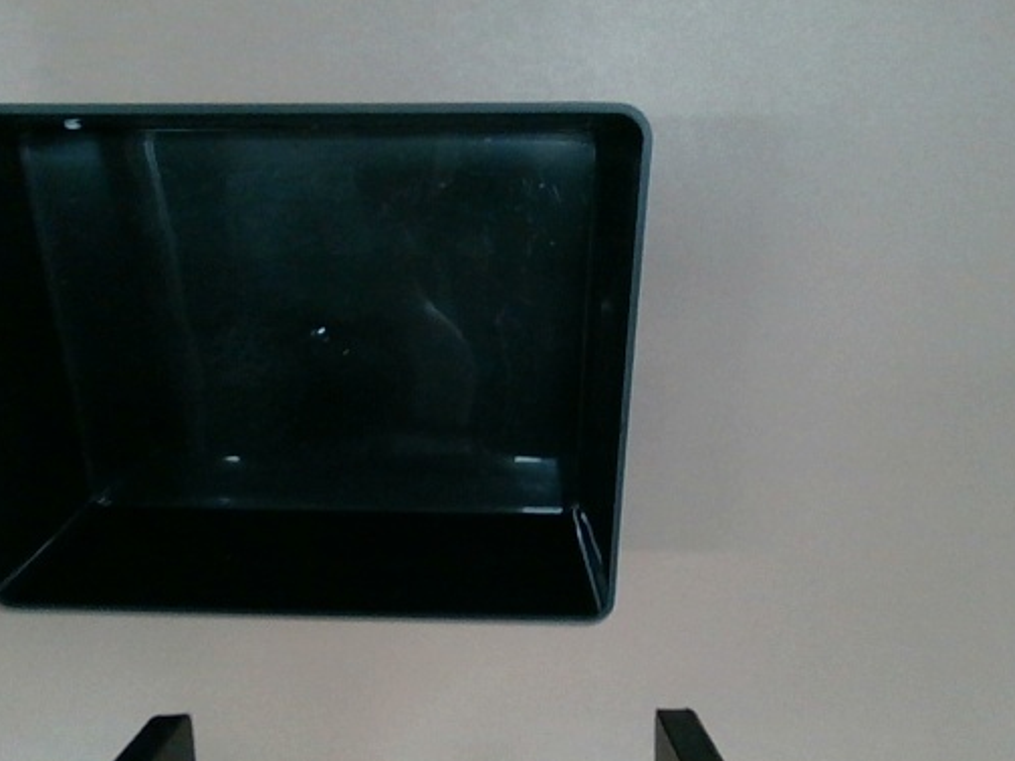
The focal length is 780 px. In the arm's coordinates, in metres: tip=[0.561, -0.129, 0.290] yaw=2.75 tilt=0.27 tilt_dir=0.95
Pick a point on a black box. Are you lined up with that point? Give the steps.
Black box: at (291, 560)
Going straight down, the gripper lands at: (485, 344)
Gap right in the image ≈ -0.108 m
Gap up in the image ≈ -0.111 m
Image right, in the arm's axes = (cos(yaw), sin(yaw)) = (cos(2.75), sin(2.75)) = (-0.924, 0.382)
Image up, in the arm's axes = (-sin(yaw), cos(yaw)) = (-0.382, -0.924)
Move = gap right × image right + gap up × image up = -0.108 × (-0.924, 0.382) + (-0.111) × (-0.382, -0.924) = (0.142, 0.061) m
Target = tip + move = (0.561, -0.129) + (0.142, 0.061) = (0.703, -0.068) m
Distance to move = √(0.142² + 0.061²) = 0.155 m
Lined up (within 0.02 m)? 0.155 ≥ 0.02, so no
